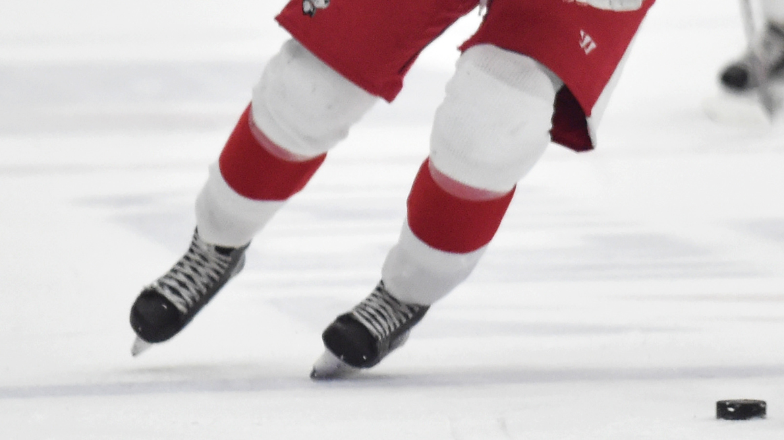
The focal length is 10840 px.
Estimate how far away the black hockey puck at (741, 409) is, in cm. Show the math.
Edges: (716, 409), (766, 409)
Actual size: about 8.0 cm
Size in pixels = 766 - 716 = 50 px
Distance = focal length * actual size / size in pixels = 10840 * 8.0 / 50 = 1734.4 cm
